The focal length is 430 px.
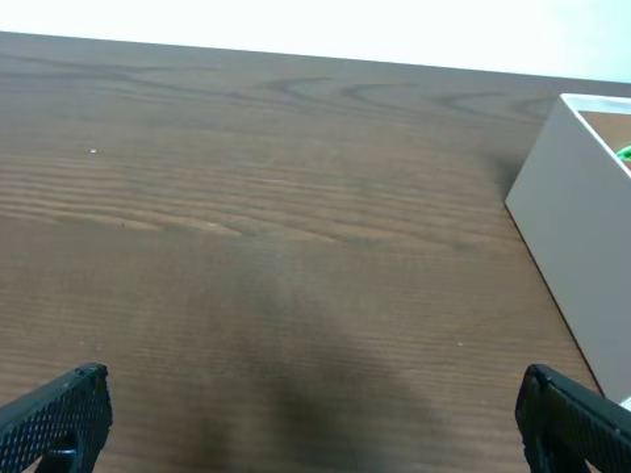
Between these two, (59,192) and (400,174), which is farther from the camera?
(400,174)

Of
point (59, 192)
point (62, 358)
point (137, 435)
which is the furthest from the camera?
point (59, 192)

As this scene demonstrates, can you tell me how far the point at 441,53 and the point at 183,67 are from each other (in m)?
0.336

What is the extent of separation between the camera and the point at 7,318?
253 mm

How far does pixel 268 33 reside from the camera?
1.822 feet

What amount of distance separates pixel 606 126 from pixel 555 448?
12.37 inches

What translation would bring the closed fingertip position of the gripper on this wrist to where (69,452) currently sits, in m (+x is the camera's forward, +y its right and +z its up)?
(-0.012, -0.046, -0.009)

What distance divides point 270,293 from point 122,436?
117mm

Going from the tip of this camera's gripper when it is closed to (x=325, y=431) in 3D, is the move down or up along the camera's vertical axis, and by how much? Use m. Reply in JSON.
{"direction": "down", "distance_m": 0.068}

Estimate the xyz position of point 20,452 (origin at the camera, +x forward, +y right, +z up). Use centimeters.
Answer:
(6.8, -4.8, -3.5)

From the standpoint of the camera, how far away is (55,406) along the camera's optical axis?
77mm

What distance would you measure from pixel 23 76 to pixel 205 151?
0.258 meters

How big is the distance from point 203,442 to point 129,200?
204mm

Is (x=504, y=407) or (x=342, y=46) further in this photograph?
(x=342, y=46)

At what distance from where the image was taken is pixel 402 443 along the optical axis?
8.73 inches

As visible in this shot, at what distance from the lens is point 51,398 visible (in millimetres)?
76

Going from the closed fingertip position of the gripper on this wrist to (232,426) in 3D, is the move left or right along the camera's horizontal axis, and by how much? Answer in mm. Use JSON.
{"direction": "left", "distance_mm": 41}

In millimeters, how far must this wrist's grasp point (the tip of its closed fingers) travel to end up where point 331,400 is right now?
151

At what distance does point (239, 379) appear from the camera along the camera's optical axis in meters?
0.239

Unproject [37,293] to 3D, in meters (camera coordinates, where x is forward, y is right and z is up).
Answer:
(0.267, -0.177, -0.036)

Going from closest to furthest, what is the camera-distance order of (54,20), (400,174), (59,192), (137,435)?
(137,435) < (59,192) < (400,174) < (54,20)

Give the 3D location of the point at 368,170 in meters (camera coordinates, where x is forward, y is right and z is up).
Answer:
(0.394, 0.049, 0.061)

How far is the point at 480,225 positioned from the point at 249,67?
34.5cm

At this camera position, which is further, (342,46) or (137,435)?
(342,46)

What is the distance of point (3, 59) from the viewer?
19.39 inches

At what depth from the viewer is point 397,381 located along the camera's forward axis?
0.247 m

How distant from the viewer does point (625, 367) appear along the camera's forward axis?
0.765 feet
